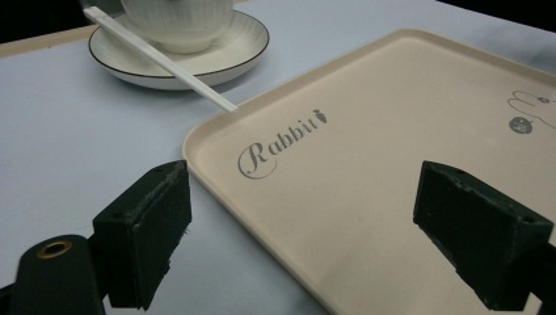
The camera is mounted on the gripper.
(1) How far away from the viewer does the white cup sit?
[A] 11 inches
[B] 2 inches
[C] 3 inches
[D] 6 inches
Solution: [A] 11 inches
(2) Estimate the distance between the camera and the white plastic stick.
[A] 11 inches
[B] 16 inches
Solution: [A] 11 inches
